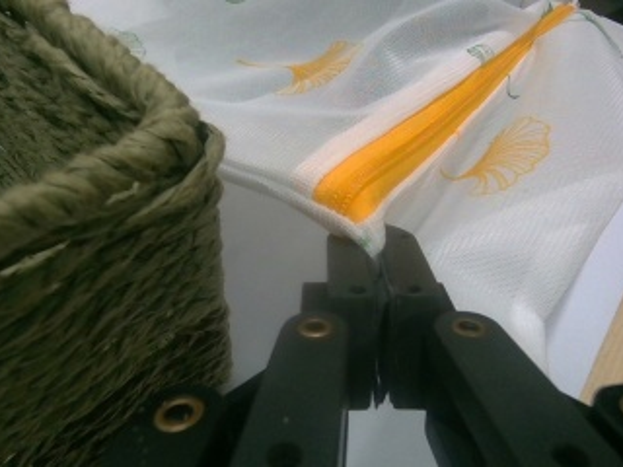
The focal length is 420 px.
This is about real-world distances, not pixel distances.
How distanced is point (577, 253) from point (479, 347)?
174 mm

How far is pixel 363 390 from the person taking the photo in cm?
7.9

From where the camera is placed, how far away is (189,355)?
0.369ft

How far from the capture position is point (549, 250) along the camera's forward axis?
19.9cm

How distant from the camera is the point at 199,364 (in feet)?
0.397

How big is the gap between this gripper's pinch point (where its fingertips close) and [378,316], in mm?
31

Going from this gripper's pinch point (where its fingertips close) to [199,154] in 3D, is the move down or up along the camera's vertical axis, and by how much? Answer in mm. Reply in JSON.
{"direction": "up", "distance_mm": 19}

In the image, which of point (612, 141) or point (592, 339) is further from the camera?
point (612, 141)

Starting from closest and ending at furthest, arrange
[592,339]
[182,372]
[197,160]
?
[197,160], [182,372], [592,339]

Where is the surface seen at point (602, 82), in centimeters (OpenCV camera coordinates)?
(19.0, -9.8, 26.6)

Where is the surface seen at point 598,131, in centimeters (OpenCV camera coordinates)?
(17.3, -6.2, 24.7)

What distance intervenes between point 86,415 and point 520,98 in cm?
27.0

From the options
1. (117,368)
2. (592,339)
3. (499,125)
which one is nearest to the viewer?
(117,368)

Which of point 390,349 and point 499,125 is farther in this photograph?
point 499,125

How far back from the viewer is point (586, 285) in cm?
21.8

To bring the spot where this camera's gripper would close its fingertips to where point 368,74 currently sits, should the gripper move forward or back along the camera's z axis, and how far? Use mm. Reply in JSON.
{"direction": "forward", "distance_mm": 119}

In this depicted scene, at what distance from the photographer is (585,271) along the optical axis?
0.730ft

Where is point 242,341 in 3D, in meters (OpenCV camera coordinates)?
(-0.028, 0.044, 0.172)

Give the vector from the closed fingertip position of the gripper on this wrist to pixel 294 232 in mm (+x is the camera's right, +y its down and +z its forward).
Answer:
(-22, -8, 93)

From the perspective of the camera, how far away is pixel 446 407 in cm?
6.4

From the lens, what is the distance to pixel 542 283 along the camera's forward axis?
18.8 cm

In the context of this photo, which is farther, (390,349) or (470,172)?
(470,172)

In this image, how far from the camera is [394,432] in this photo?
0.160 meters

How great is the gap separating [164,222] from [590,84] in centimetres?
29.9

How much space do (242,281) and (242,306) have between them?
0.041 ft

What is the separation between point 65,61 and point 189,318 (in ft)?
0.184
